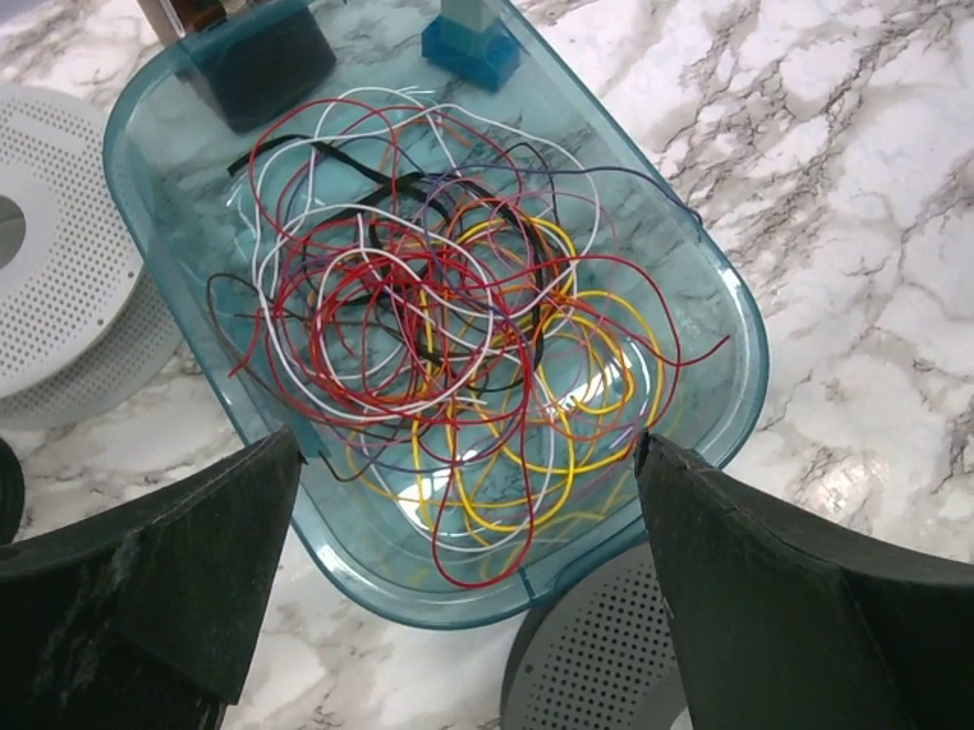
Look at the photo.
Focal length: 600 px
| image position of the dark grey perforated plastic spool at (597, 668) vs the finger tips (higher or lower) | Lower. |
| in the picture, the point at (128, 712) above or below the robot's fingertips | Below. |
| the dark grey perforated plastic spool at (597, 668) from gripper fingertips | 7.0 in. |
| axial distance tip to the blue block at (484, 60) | 13.7 in. |
